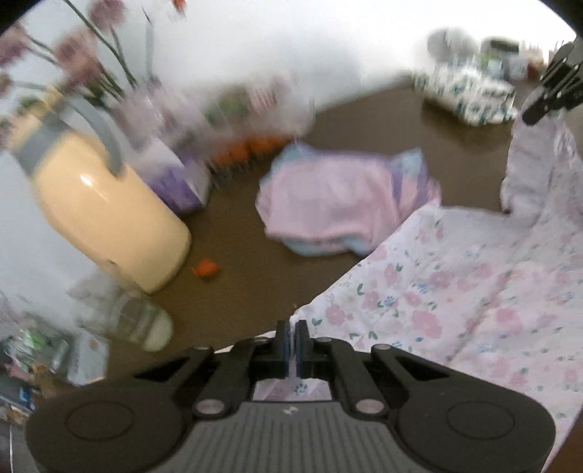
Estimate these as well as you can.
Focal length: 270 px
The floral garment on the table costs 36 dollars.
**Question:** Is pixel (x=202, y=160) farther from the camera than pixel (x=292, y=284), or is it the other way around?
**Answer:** Of pixel (x=202, y=160) and pixel (x=292, y=284), the one with the larger depth is pixel (x=202, y=160).

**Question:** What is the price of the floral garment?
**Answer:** 36 dollars

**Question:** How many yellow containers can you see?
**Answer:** There is one yellow container.

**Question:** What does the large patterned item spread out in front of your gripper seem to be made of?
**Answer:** Thin fabric

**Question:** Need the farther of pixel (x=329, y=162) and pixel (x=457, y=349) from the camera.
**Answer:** When pixel (x=329, y=162) and pixel (x=457, y=349) are compared by camera distance, the farther is pixel (x=329, y=162).

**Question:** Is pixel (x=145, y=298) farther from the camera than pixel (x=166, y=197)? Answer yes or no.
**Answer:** No

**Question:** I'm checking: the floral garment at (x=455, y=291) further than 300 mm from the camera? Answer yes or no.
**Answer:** No

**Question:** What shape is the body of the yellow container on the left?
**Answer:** Roughly cylindrical

